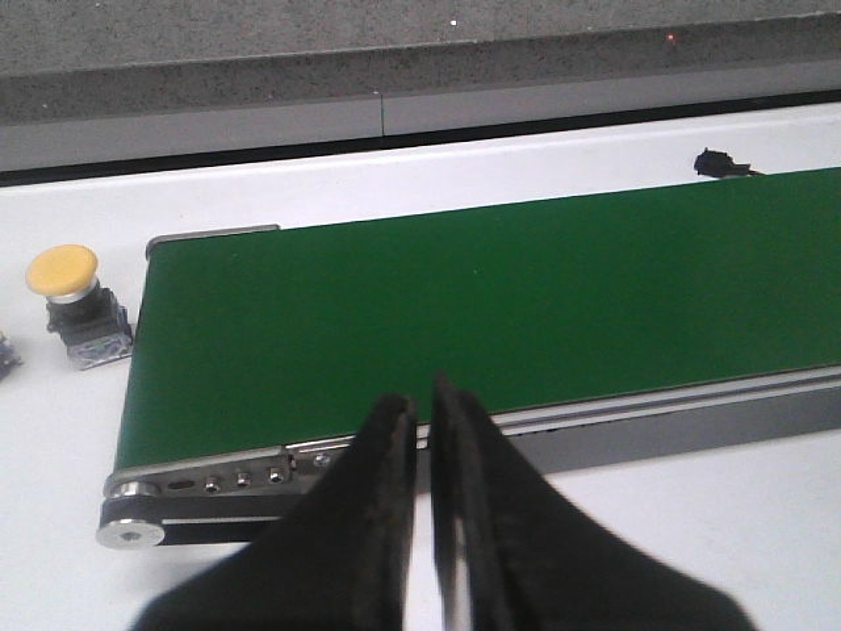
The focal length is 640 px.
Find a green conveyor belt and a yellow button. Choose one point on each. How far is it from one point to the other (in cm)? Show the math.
Green conveyor belt: pixel (272, 334), depth ≈ 34.6 cm
Yellow button: pixel (62, 270), depth ≈ 37.0 cm
Offset in the image plane ≈ 13.0 cm
Depth offset = 37.0 - 34.6 = 2.4 cm
Total distance = sqrt(offset in the image plane^2 + depth offset^2) = sqrt(13.0^2 + 2.4^2) = 13.2 cm
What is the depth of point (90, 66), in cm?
47.8
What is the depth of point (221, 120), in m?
0.529
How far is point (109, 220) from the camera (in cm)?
50.7
